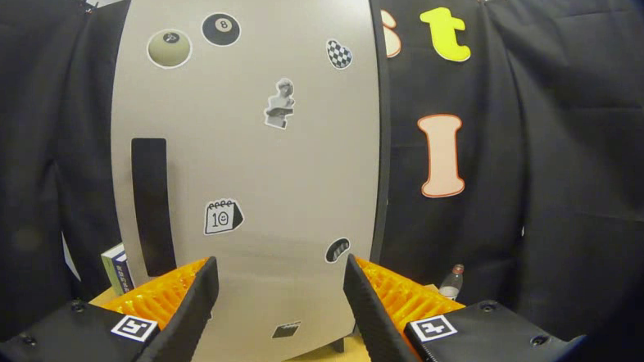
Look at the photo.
Which lies at a shorter distance from the camera: the bottle at (x=451, y=281) or the small box at (x=119, y=265)?
A: the small box B: the bottle
A
How far off is the small box at (x=119, y=265) from point (x=460, y=257)?
A: 85.8 in B: 43.3 in
B
How much distance separates the camera from point (x=426, y=160)?
A: 34.4 in B: 20.9 in
A
If I'm looking through this camera, how far away is point (x=63, y=112)?
A: 14.5 in B: 25.2 in
B
For this image, determine the depth of point (x=69, y=65).
A: 23.3 in B: 48.2 in
A
Tell me the distance from the viewpoint to point (x=480, y=287).
A: 19.9 in B: 63.1 in C: 11.2 in D: 35.4 in
D
Tell me the distance between the bottle at (x=451, y=281) and point (x=419, y=173).
A: 16.7 in B: 29.7 in C: 9.4 in D: 5.3 in
A
Calculate the distance from point (x=480, y=287) to point (x=69, y=65).
A: 27.2 in B: 46.0 in C: 16.1 in D: 77.8 in
D
